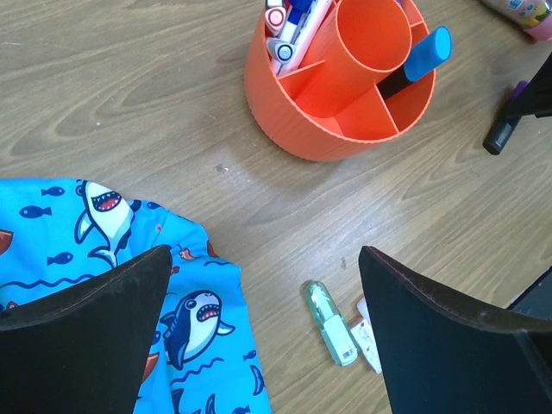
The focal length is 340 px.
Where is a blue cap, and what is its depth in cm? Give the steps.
Location: (434, 51)
Edges: (419, 43), (436, 65)
Size in pixels = sqrt((436 - 419)^2 + (65 - 43)^2) = 28 px
Real size ≈ 2.1 cm
Distance from the camera = focal length * real size / size in pixels = 340 * 2.1 / 28 = 25.5 cm
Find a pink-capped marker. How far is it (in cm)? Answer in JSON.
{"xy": [274, 16], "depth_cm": 19.6}
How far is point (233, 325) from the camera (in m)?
0.297
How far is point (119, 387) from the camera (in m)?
0.103
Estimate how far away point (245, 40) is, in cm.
33.1
